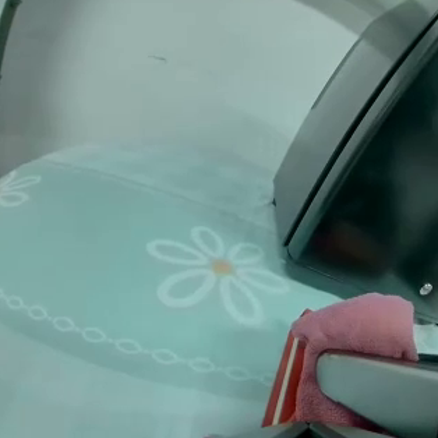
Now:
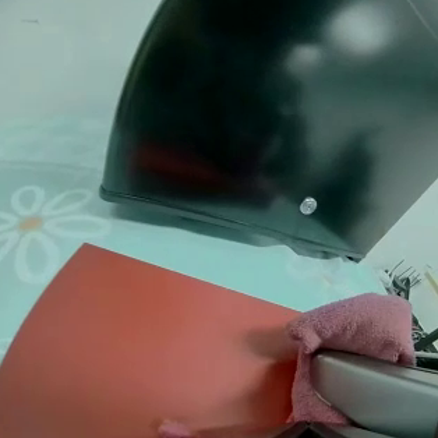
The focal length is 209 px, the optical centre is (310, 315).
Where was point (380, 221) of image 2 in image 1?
out of view
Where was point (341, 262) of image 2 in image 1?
[432, 329]
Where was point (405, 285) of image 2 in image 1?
out of view
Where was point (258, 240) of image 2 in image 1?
hidden
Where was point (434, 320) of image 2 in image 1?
out of view
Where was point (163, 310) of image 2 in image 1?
hidden
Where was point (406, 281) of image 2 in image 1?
out of view
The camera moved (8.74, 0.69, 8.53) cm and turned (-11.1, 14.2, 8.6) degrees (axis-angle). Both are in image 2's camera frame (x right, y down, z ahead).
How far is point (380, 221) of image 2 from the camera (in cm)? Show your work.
Match in image 1: out of view, so can't triangulate
Depth by eye ≈ 31.4 cm
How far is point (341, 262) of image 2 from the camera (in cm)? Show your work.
Match in image 1: (432, 329)
Lens distortion: too large to triangulate
Depth by eye ≈ 35.1 cm
